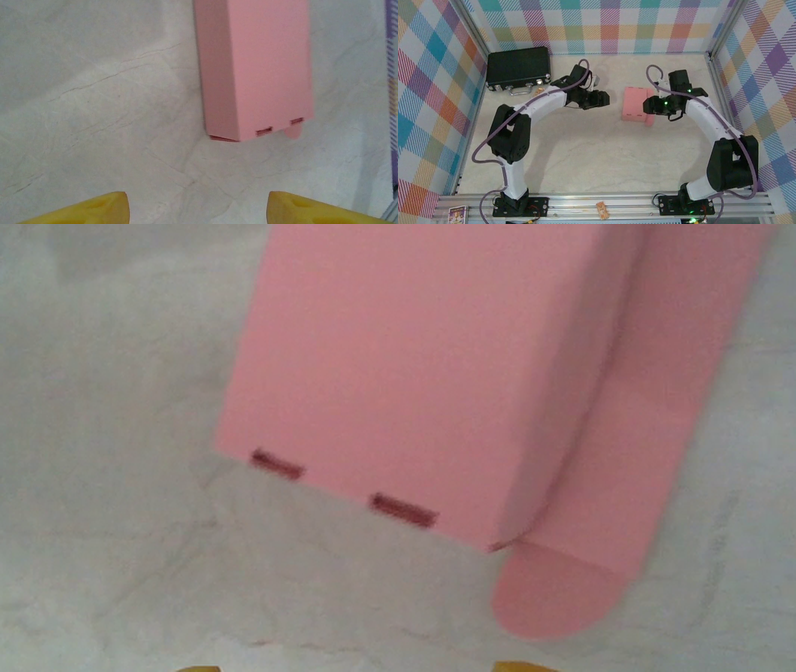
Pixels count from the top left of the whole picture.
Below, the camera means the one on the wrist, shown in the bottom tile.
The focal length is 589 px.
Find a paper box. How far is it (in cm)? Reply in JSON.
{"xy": [443, 311], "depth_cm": 16.7}
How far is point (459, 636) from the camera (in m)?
0.211
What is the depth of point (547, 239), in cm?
15.6
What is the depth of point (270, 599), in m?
0.243
